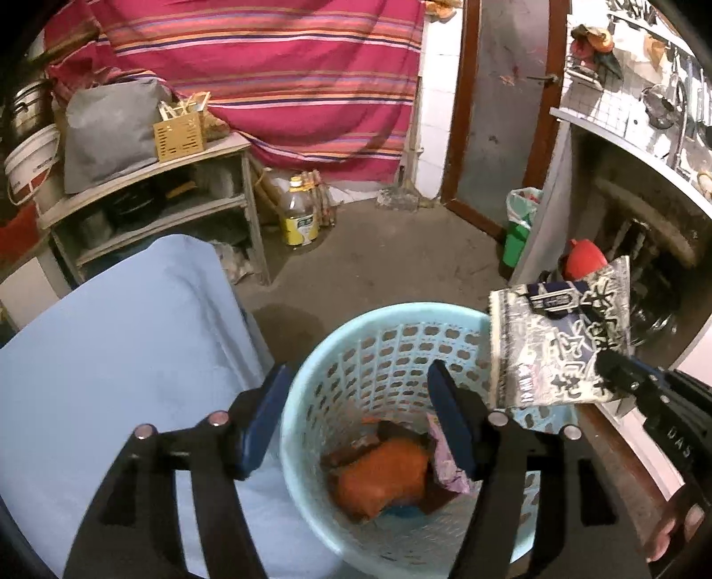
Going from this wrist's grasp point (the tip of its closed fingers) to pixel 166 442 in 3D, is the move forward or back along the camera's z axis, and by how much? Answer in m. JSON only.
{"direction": "back", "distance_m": 0.072}

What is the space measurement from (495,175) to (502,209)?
0.189 metres

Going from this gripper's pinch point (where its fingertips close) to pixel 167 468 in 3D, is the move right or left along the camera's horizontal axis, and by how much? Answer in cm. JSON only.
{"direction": "left", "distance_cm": 5.5}

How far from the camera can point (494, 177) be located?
1.255 metres

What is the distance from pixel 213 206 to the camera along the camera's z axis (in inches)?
30.76

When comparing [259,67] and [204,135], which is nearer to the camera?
[204,135]

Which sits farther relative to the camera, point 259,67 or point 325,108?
point 325,108

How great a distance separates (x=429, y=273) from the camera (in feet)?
3.729

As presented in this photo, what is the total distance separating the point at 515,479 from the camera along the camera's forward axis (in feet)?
0.153

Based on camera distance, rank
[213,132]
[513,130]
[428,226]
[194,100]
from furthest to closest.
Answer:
[428,226] → [513,130] → [213,132] → [194,100]

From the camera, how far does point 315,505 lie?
0.416ft

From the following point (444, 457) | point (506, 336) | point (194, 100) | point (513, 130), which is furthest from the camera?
point (513, 130)

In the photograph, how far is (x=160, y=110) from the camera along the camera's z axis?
0.536m

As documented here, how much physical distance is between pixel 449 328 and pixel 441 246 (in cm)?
111.2

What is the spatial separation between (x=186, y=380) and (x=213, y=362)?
0.107 feet

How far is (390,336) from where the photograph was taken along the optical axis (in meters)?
0.270

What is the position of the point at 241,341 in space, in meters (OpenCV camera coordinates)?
(-0.127, 0.054, 0.282)

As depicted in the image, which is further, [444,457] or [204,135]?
[204,135]

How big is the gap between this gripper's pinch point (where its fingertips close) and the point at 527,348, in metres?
0.119

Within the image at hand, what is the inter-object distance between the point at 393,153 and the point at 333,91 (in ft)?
1.761

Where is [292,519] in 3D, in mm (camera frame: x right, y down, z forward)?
(-43, 154, 135)

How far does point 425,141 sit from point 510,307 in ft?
5.418

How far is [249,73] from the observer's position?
0.785 metres

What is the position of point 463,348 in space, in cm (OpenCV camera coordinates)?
(11.7, 6.2, 28.1)

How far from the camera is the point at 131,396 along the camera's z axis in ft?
0.597

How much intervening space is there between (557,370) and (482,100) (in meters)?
1.507

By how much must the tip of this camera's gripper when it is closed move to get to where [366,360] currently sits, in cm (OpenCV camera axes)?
(1.1, 3.3, 14.1)
